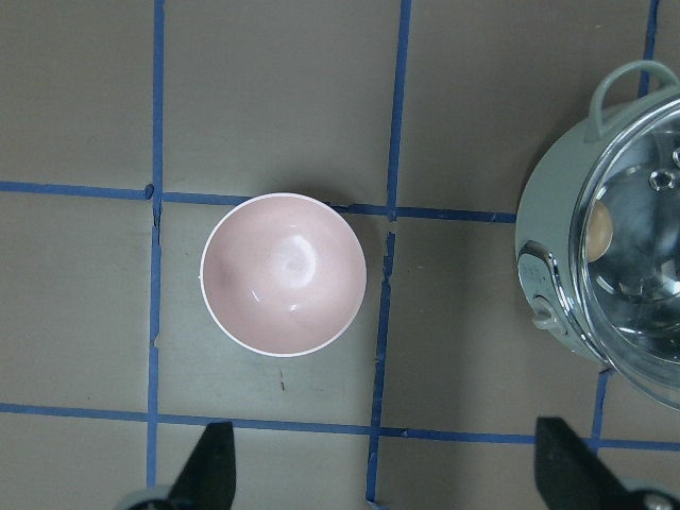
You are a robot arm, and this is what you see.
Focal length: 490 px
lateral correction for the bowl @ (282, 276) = Left by 8 centimeters
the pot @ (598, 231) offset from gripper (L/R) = Right by 21 centimeters
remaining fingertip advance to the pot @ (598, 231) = 28 centimeters
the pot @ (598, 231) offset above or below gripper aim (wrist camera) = Up by 5 centimeters
